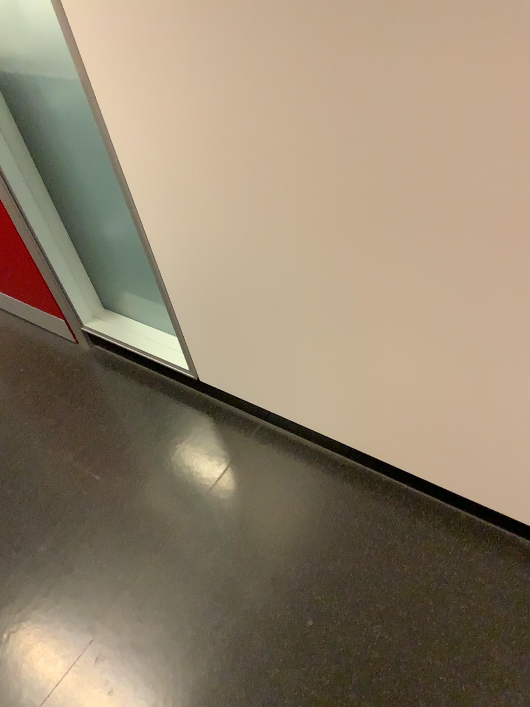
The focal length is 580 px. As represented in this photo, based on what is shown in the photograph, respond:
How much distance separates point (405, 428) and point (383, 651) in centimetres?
42

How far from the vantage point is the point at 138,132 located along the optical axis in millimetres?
1021

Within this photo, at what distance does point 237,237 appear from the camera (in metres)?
1.06

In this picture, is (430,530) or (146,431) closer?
(430,530)

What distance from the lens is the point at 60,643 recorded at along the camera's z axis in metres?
1.21

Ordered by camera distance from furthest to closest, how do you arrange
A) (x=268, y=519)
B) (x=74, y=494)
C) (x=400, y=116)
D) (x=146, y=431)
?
(x=146, y=431)
(x=74, y=494)
(x=268, y=519)
(x=400, y=116)

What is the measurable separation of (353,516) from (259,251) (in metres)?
0.64

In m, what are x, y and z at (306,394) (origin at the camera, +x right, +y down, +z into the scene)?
(0.09, 0.11, 1.29)

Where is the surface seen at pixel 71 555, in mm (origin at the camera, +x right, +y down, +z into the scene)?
(-440, 479, 1341)

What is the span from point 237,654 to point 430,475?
524mm

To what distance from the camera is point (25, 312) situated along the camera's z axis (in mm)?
1987

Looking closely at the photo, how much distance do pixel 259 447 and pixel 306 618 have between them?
43cm

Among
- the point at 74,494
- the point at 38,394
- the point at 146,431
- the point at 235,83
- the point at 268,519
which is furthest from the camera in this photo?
the point at 38,394

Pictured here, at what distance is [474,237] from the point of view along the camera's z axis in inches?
30.4

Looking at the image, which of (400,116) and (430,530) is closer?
(400,116)

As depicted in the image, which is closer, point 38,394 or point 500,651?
point 500,651

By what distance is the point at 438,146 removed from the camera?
0.72 metres

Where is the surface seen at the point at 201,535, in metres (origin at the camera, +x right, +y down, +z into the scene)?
(-0.14, 0.43, 1.33)

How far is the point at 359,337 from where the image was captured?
105 cm

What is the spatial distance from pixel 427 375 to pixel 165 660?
0.75 meters

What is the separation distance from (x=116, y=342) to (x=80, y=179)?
1.71 ft

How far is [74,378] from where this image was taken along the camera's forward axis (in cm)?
177

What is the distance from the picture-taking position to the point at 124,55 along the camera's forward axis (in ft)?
3.02
